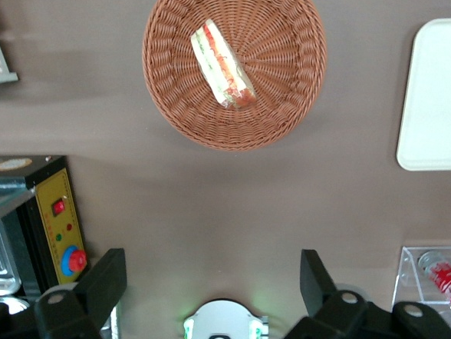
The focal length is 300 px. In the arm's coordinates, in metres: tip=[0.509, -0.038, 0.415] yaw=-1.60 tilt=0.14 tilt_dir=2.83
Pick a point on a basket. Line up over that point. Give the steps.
Basket: at (288, 86)
Where the gripper would land: (238, 121)
Gap right in the image ≈ 0.089 m
Gap up in the image ≈ 0.062 m
Image right, in the arm's axes = (cos(yaw), sin(yaw)) = (cos(-1.60), sin(-1.60)) = (-0.029, -1.000)
Image up, in the arm's axes = (-sin(yaw), cos(yaw)) = (1.000, -0.029)
Move = gap right × image right + gap up × image up = 0.089 × (-0.029, -1.000) + 0.062 × (1.000, -0.029) = (0.059, -0.091) m
Target = tip + move = (0.509, -0.038) + (0.059, -0.091) = (0.568, -0.129) m
Length of the move = √(0.059² + (-0.091)²) = 0.108 m
Lined up before the move (within 0.02 m)? 0.108 ≥ 0.02, so no
